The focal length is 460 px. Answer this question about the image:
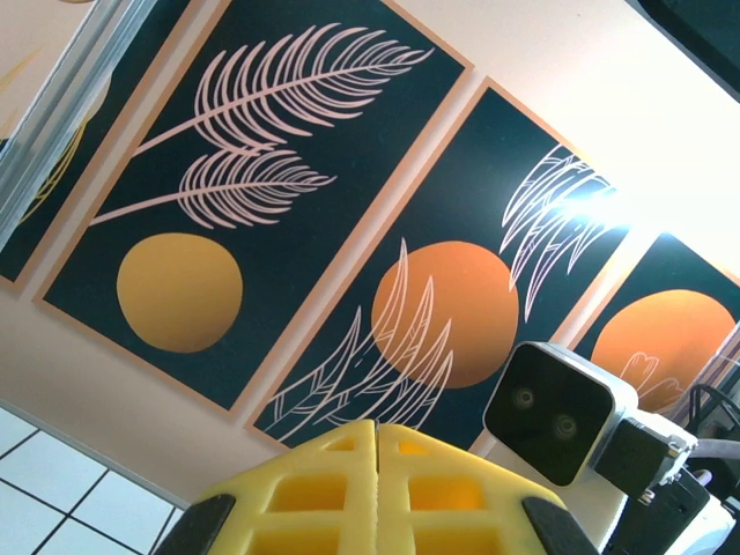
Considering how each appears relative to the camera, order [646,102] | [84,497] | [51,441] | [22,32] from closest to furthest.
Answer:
[22,32] → [84,497] → [51,441] → [646,102]

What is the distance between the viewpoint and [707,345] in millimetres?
737

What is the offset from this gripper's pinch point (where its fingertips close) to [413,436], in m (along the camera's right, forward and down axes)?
(0.007, -0.010, -0.005)

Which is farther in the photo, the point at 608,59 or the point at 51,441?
the point at 608,59

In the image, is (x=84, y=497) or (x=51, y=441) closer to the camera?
(x=84, y=497)

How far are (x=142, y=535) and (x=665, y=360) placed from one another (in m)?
0.796

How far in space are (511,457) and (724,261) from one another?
73.7 centimetres

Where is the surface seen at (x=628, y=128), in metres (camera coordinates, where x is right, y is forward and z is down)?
(0.384, 0.668, -0.223)

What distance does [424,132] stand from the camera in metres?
0.650

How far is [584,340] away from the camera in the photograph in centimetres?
71.9

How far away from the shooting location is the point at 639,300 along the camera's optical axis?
715mm

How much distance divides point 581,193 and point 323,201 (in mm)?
384

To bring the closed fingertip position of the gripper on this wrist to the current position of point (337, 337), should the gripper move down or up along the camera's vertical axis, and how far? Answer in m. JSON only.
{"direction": "down", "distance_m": 0.051}

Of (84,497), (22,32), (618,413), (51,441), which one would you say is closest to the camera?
(618,413)

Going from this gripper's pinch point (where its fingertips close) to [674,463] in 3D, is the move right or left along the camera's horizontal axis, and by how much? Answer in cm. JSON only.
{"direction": "right", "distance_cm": 11.1}

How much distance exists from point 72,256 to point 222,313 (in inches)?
8.74

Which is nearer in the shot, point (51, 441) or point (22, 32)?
point (22, 32)

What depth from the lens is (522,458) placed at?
0.178 metres

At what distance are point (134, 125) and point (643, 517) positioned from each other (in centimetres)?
68.4

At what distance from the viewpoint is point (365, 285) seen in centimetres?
67.8

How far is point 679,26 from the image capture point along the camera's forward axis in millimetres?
2186

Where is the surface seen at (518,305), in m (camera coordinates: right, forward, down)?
(0.232, 0.701, 0.040)

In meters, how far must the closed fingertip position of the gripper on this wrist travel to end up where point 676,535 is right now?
0.202

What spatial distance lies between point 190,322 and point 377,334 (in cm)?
27.6

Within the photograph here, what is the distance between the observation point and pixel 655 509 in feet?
0.688

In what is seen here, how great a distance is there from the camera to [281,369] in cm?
68.8

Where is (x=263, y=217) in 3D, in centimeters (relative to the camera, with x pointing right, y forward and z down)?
(-14.9, 65.2, -8.8)
